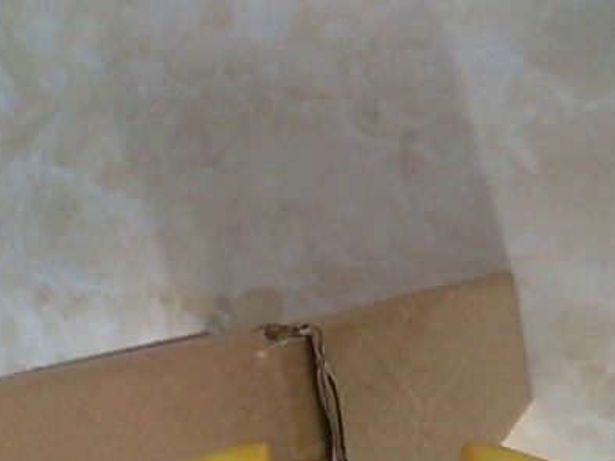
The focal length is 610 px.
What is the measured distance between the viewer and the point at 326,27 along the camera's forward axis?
0.898 feet

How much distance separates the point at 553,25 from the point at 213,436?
19.5 centimetres

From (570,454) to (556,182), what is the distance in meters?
0.102

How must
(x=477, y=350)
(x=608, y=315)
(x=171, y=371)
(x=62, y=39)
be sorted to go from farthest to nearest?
(x=62, y=39)
(x=608, y=315)
(x=477, y=350)
(x=171, y=371)

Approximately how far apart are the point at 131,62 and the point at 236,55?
70 millimetres

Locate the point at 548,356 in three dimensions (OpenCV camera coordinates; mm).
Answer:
(91, 48, 223)

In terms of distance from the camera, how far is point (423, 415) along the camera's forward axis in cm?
13.0

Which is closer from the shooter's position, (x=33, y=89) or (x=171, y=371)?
(x=171, y=371)

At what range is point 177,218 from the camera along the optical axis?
0.317 meters

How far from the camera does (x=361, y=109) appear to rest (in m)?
0.265

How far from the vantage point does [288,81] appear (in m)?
0.284

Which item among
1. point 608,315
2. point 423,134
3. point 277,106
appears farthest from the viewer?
point 277,106

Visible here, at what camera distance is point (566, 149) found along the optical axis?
221 millimetres

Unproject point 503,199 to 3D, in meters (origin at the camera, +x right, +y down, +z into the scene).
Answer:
(0.077, -0.012, 0.233)

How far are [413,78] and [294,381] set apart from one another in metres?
0.182

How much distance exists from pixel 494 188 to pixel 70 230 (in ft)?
0.791

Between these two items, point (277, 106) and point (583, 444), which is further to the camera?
point (277, 106)

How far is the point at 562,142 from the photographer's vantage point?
8.72 inches

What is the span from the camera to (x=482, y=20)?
9.36 inches

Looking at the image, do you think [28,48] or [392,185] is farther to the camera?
[28,48]

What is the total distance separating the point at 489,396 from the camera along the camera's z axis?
17.4 cm

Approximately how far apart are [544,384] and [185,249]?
0.182 metres

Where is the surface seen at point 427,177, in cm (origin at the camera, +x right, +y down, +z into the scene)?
(5.0, -2.2, 24.9)
